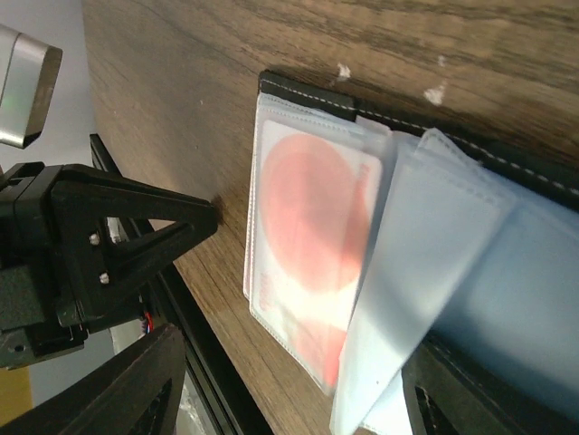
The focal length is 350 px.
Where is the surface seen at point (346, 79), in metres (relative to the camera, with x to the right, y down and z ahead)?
(0.019, -0.043, 0.110)

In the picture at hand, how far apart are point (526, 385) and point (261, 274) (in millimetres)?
100

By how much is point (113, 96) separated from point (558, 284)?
411mm

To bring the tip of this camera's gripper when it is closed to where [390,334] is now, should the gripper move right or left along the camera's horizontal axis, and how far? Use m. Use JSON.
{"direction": "right", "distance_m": 0.025}

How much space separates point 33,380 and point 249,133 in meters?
3.975

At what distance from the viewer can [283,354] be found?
6.96 inches

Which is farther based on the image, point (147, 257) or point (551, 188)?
point (147, 257)

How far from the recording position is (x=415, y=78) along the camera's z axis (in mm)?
91

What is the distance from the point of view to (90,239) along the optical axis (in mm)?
161

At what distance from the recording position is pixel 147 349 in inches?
3.02

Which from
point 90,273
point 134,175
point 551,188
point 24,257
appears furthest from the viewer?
point 134,175

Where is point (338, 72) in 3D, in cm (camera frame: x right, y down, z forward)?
(1.6, -4.6, 11.2)

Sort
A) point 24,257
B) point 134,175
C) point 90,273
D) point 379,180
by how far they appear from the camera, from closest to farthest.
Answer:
1. point 379,180
2. point 24,257
3. point 90,273
4. point 134,175

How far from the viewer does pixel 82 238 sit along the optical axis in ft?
0.516

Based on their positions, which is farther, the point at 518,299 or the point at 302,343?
the point at 302,343

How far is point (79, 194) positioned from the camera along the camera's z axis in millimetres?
152

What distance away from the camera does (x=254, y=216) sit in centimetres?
14.8

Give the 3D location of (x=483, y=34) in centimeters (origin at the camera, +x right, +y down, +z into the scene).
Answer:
(4.3, -4.0, 7.6)

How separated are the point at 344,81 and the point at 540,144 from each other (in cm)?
5.9

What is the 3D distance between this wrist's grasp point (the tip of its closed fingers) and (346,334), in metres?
0.024

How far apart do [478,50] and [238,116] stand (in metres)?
0.112

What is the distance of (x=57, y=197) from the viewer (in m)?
0.147

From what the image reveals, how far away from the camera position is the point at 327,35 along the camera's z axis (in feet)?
0.371

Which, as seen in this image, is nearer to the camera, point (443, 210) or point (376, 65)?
point (443, 210)

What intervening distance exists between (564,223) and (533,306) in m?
0.018

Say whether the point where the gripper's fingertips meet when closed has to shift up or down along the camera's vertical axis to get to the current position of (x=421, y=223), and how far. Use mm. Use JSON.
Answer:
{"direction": "up", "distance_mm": 33}

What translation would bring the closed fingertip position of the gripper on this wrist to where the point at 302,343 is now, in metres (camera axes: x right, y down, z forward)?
(0.004, 0.014, 0.041)
